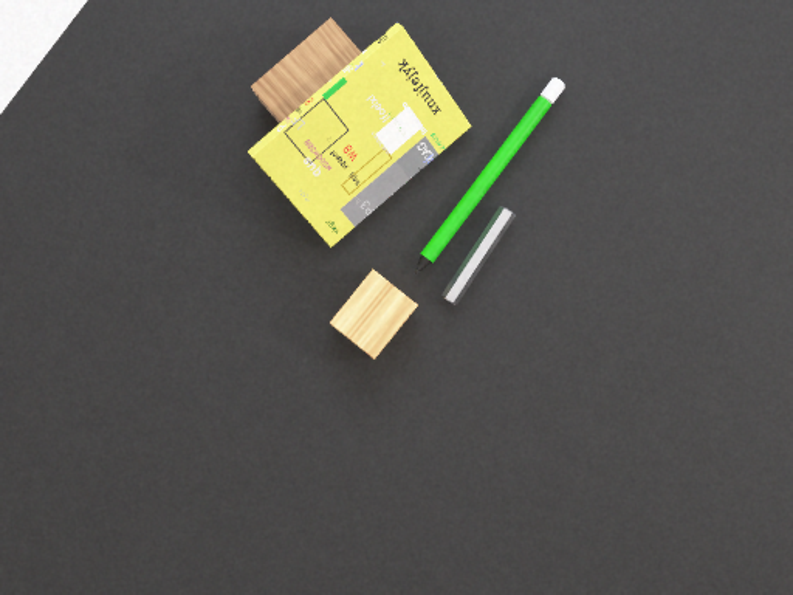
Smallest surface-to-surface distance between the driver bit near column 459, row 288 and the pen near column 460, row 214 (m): 0.010
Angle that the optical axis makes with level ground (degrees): 89
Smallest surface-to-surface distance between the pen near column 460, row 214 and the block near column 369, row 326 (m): 0.012
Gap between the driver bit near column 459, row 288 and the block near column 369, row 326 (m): 0.014
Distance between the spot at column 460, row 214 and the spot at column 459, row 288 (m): 0.039
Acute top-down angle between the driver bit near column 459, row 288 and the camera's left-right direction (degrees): 57
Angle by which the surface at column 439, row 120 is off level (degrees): 38
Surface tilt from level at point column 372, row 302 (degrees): 0
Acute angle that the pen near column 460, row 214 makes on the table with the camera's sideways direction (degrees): 53
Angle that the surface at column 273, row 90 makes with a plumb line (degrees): 90
